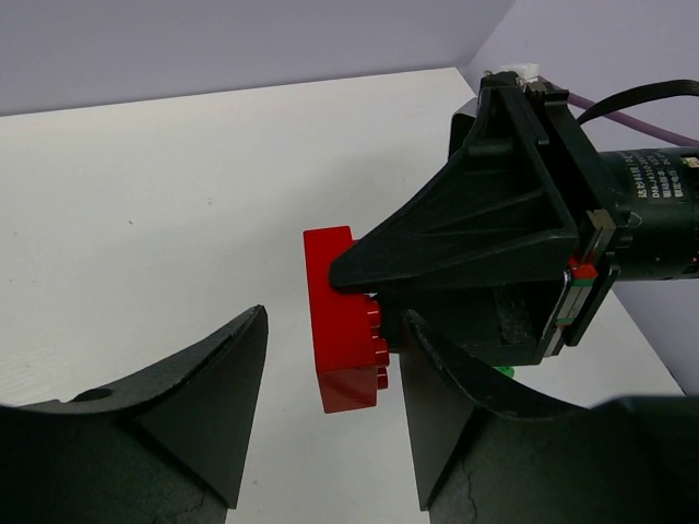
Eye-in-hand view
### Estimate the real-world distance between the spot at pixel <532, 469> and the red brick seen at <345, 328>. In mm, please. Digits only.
92

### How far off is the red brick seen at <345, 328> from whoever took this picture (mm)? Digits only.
139

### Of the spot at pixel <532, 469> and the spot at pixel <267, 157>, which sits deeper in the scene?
spot at pixel <267, 157>

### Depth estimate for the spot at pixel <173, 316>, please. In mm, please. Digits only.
396

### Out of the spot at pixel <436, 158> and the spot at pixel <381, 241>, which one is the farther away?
spot at pixel <436, 158>

